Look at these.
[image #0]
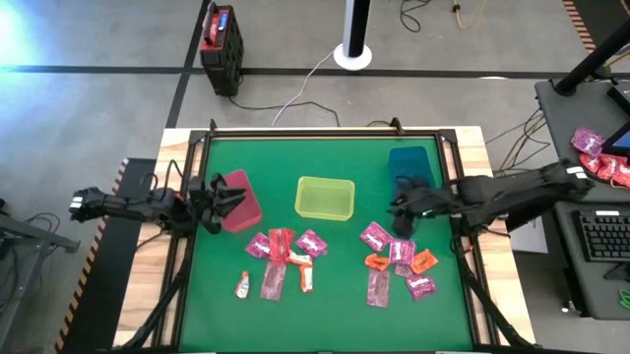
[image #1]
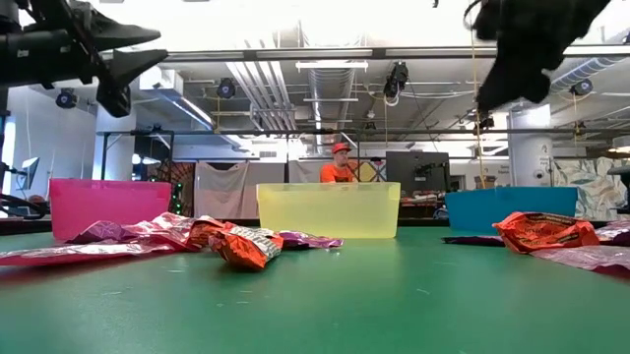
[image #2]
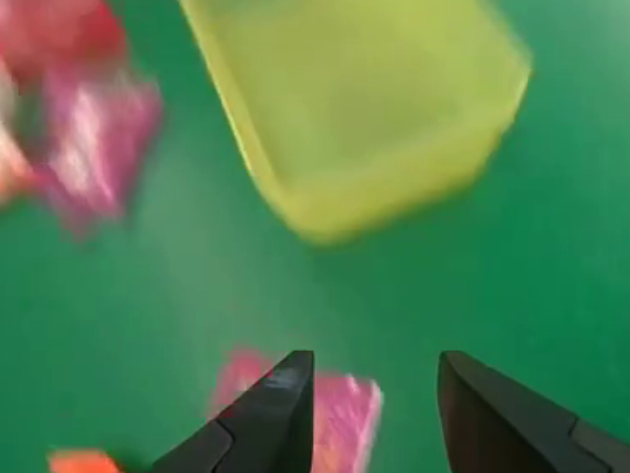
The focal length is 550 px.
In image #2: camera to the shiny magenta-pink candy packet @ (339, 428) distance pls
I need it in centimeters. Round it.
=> Around 24 cm.
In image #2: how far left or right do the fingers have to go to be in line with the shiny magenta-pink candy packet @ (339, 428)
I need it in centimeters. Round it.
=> Approximately 1 cm to the left.
